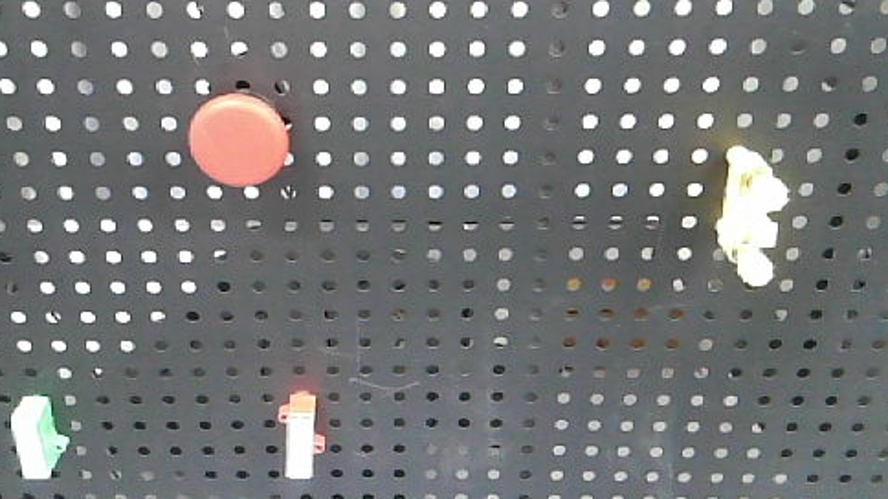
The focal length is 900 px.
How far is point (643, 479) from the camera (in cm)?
45.7
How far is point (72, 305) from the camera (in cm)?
41.3
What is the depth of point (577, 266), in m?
0.403
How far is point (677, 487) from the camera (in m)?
0.458
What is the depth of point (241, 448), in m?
0.451
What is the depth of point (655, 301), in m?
0.411
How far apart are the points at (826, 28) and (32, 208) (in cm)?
33.8
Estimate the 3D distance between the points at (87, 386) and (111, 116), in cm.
14.1
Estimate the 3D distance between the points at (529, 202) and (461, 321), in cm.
6.7
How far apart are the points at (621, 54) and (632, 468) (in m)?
0.214
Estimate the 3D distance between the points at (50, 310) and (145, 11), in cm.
15.1
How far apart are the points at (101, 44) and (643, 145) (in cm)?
22.4
